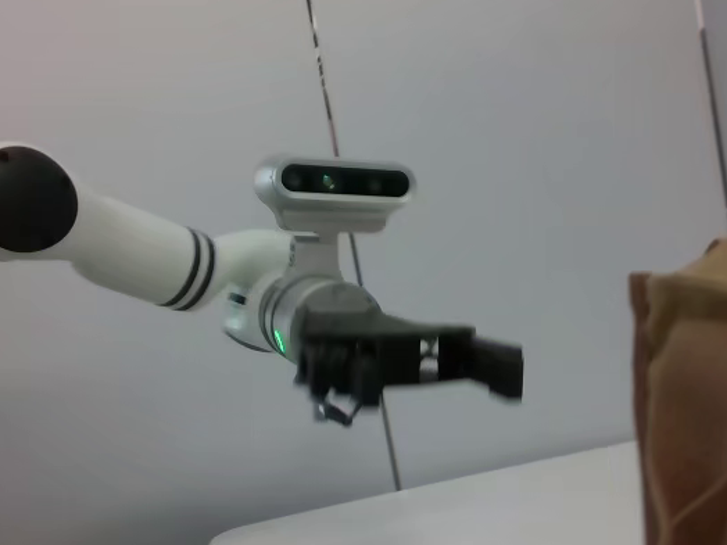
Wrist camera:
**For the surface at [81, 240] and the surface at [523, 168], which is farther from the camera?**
surface at [523, 168]

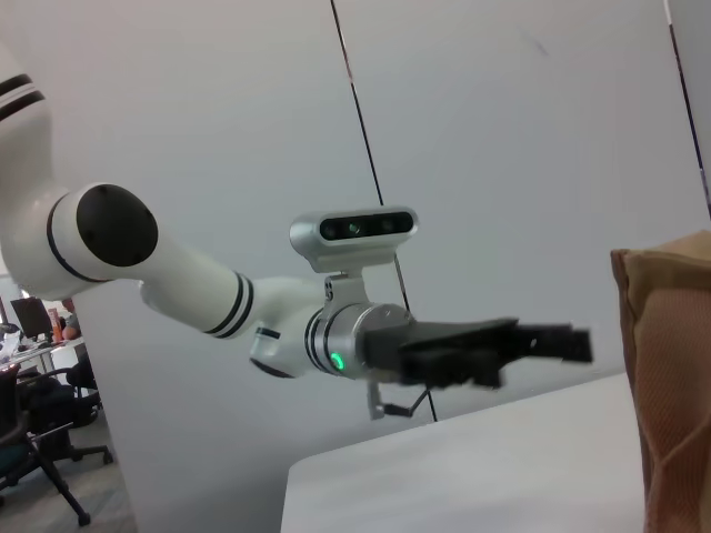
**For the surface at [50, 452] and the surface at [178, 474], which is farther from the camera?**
surface at [50, 452]

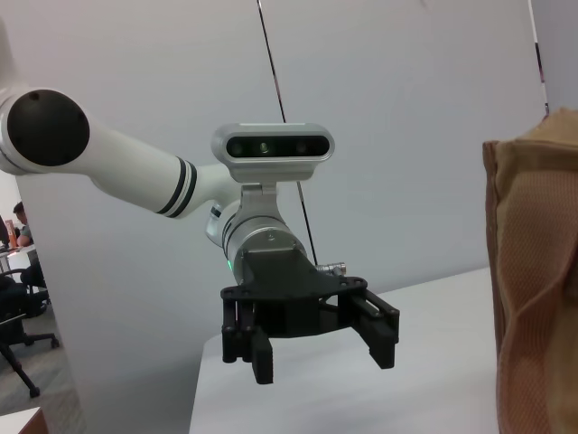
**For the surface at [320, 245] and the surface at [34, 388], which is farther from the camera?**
surface at [34, 388]

